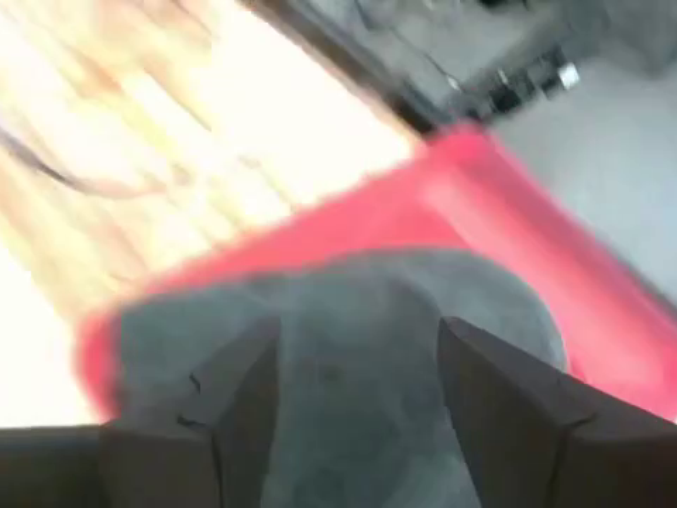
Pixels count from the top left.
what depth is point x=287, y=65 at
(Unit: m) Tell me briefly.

Along the camera's viewing axis, point x=287, y=65 is 0.366 m out.

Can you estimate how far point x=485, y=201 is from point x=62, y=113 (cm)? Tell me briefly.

Point x=62, y=113 and point x=485, y=201 are 27.8 cm apart.

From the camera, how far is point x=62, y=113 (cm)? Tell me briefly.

The camera is separated from point x=62, y=113 by 29.3 cm.

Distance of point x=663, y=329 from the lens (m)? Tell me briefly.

The camera is separated from point x=663, y=329 by 0.258 m.

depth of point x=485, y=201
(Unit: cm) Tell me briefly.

From where the picture was taken, point x=485, y=201 is about 28.2 cm away.

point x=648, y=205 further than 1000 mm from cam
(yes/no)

yes

